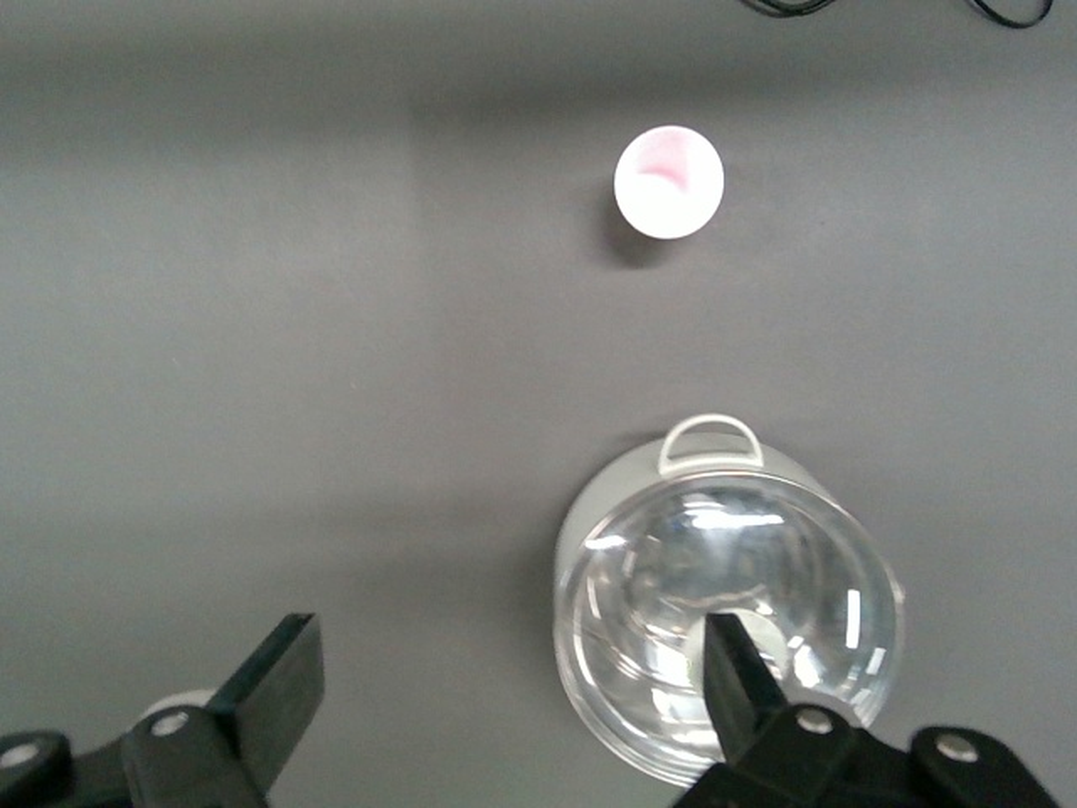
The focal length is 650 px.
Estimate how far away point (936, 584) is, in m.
0.58
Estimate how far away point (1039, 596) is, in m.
0.58
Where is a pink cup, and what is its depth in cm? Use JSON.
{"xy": [668, 182], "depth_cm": 53.2}
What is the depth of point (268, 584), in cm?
61.2
